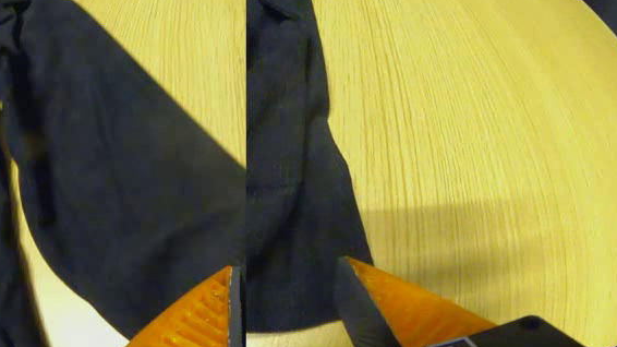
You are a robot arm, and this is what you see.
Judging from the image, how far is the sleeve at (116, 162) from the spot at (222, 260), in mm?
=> Approx. 94 millimetres
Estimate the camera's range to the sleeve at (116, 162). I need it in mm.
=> Approx. 192 millimetres
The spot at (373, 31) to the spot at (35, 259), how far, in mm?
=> Approx. 318 millimetres
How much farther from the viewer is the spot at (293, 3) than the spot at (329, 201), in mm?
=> Approx. 87 millimetres
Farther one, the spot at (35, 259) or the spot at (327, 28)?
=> The spot at (327, 28)
